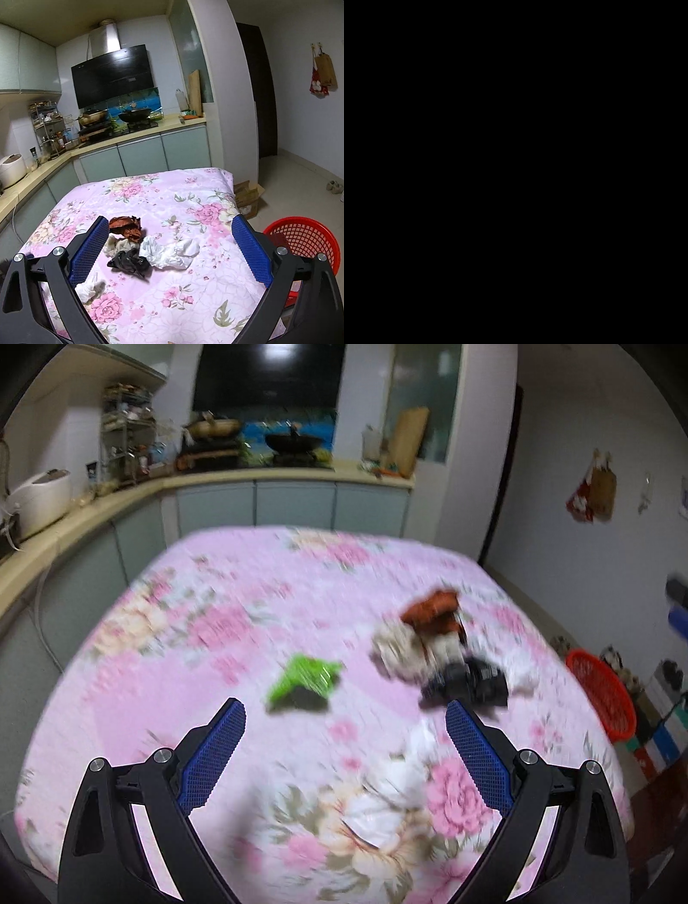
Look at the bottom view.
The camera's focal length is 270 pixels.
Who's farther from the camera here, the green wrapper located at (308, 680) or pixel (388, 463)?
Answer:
It would be pixel (388, 463).
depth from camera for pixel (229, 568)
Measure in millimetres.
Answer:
The depth is 374 millimetres.
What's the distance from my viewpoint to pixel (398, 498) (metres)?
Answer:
Somewhere near 1.184 metres.
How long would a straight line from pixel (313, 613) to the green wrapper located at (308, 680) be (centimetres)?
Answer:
About 12.9 centimetres.
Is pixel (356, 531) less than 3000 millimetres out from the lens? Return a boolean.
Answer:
true
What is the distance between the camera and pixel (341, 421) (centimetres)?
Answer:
Close to 129.6 centimetres.
